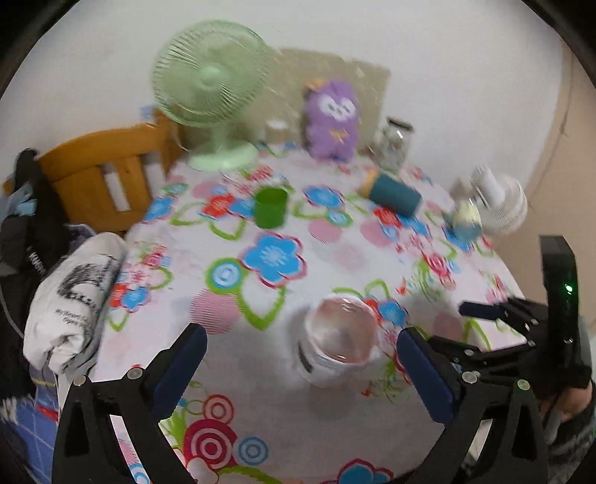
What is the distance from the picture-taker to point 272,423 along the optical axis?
6.48 inches

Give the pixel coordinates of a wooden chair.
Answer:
(99, 175)

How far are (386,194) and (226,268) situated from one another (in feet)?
0.980

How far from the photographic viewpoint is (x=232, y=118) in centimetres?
36.5

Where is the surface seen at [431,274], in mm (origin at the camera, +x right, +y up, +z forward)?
(200, -22, 308)

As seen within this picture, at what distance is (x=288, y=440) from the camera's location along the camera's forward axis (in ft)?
0.507

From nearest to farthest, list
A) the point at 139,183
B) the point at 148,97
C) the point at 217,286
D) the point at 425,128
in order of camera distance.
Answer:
the point at 217,286 → the point at 148,97 → the point at 139,183 → the point at 425,128

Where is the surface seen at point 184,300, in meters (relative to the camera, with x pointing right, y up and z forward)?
(-0.133, -0.046, 0.238)

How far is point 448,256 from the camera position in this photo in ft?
1.121

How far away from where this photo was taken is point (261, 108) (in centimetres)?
49.9

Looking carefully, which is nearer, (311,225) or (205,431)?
(205,431)

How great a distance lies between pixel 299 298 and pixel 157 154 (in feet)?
1.916

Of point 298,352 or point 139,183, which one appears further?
point 139,183

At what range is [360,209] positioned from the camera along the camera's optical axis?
39.4cm

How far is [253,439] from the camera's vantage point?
0.498 feet

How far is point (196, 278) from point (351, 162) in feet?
1.548

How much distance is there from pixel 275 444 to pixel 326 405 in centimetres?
6.0

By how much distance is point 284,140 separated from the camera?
0.547m
